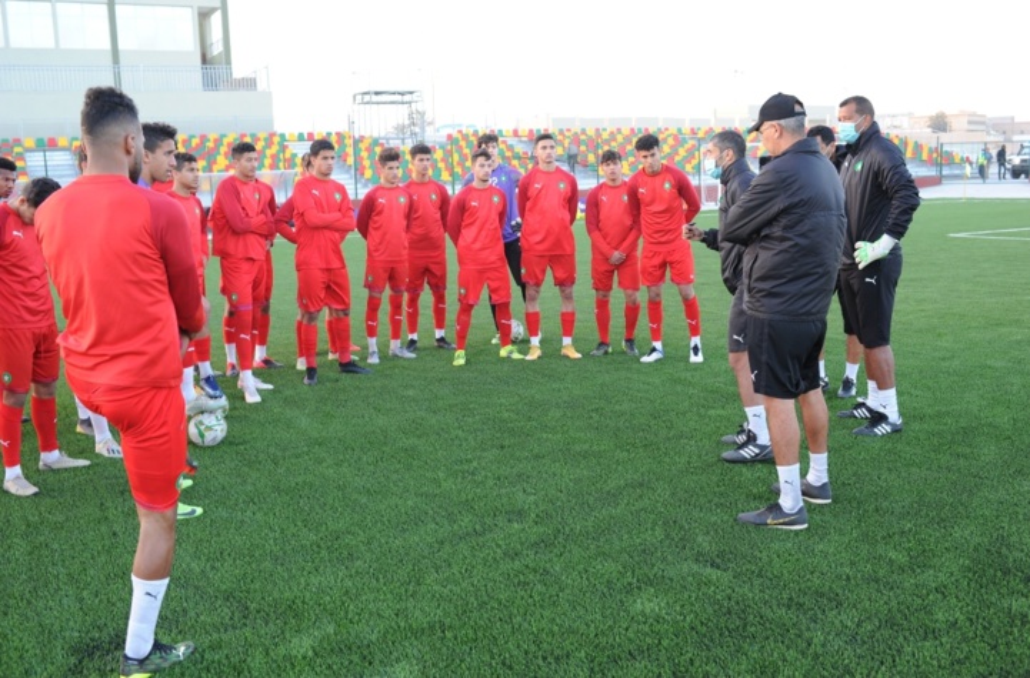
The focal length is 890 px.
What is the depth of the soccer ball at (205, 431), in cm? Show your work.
Opposite edges: (187, 429), (227, 429)
Actual span ≈ 27.7 cm
Apparent span = 227 - 187 = 40 px
Distance from the camera = focal length × actual span / apparent span = 890 × 27.7 / 40 = 616.3 cm
